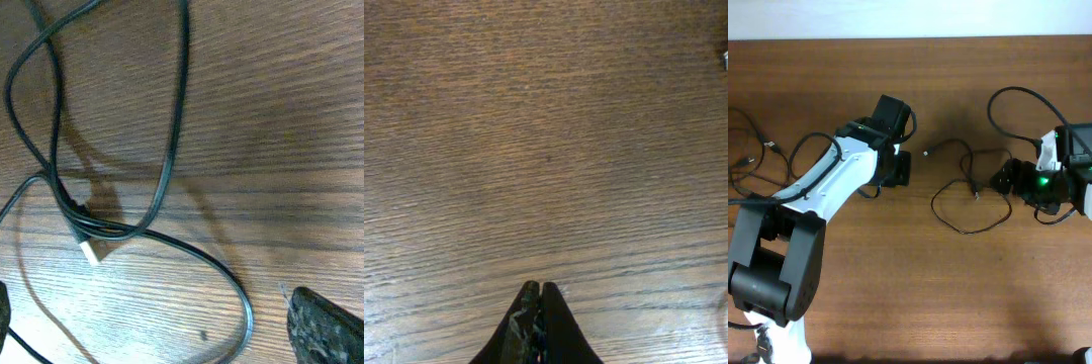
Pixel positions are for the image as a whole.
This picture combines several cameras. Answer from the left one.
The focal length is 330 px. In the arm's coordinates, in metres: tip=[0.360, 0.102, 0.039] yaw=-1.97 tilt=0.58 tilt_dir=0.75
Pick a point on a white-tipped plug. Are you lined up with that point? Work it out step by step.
White-tipped plug: pixel (89, 250)
Going straight down, the gripper lands at: (211, 245)
Offset right in the image ~ -0.061 m
Offset up in the image ~ -0.013 m
Image right, in the arm's axes = (cos(yaw), sin(yaw)) = (cos(-1.97), sin(-1.97)) = (-0.389, -0.921)
Image up, in the arm's axes = (-sin(yaw), cos(yaw)) = (0.921, -0.389)
Move = offset right * image right + offset up * image up = -0.061 * (-0.389, -0.921) + (-0.013) * (0.921, -0.389) = (0.012, 0.061) m
Target = tip + move = (0.360, 0.102) + (0.012, 0.061) = (0.372, 0.163) m
Length of the move = sqrt(0.012**2 + 0.061**2) = 0.062 m
Lined up (within 0.02 m)? 0.062 >= 0.02, so no
